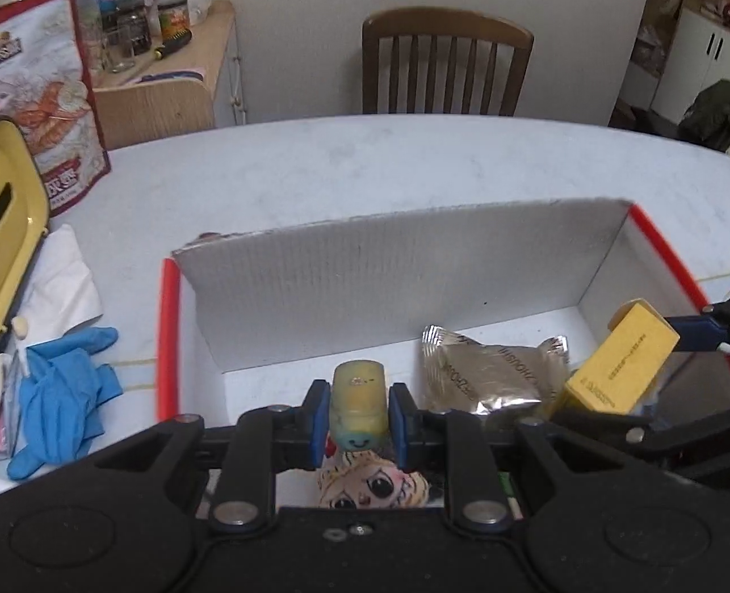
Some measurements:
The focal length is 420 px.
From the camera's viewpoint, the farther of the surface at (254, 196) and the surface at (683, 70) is the surface at (683, 70).
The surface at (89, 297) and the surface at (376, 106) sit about 0.888 m from each other.
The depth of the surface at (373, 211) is 0.371 m.
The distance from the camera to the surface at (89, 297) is 0.284 m.
